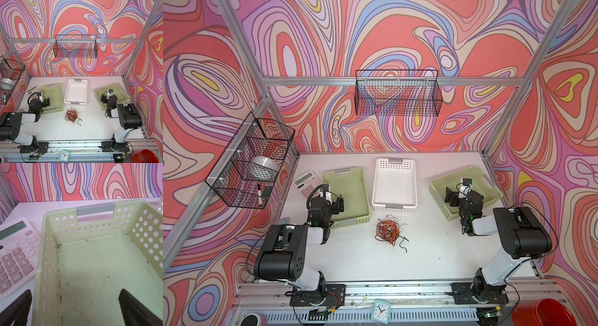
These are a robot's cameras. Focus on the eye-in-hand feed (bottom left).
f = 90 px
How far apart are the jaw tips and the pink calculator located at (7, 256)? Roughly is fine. 7 in
